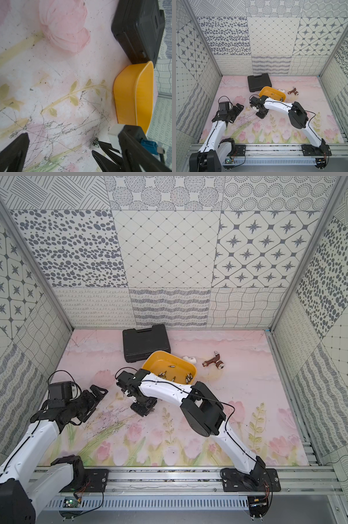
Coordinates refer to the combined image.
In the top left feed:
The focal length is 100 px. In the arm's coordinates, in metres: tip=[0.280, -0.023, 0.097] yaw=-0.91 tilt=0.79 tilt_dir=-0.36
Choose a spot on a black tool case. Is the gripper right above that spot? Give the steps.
Black tool case: pixel (137, 29)
Where the gripper would land: (41, 114)
Gap right in the image ≈ 0.199 m
Gap up in the image ≈ 0.152 m
Image right, in the arm's axes = (cos(yaw), sin(yaw)) = (cos(-0.91), sin(-0.91)) = (0.614, -0.790)
Image up, in the arm's axes = (-sin(yaw), cos(yaw)) = (0.790, 0.614)
Move = gap right × image right + gap up × image up = 0.199 × (0.614, -0.790) + 0.152 × (0.790, 0.614) = (0.242, -0.064) m
Target = tip + move = (0.280, -0.023) + (0.242, -0.064) = (0.522, -0.087) m
Length of the move = √(0.242² + (-0.064)²) = 0.250 m
Lined up (within 0.02 m)? 0.250 ≥ 0.02, so no
